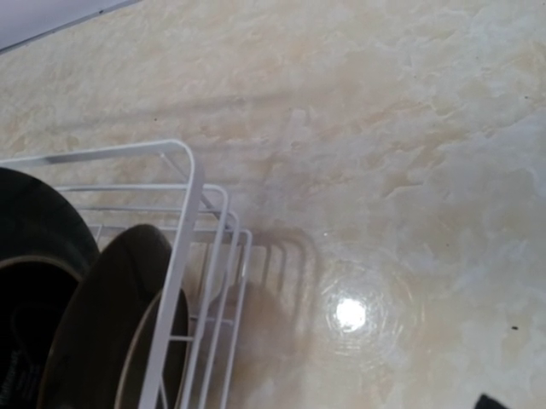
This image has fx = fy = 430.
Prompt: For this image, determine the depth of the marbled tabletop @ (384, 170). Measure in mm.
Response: That's 289 mm.

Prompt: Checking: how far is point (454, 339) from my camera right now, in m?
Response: About 0.233 m.

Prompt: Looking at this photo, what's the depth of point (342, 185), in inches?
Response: The depth is 11.7 in.

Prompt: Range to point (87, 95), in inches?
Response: Approximately 18.5 in.

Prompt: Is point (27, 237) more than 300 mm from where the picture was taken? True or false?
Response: false

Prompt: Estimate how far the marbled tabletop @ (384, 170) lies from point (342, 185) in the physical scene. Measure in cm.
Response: Approximately 3.0 cm.

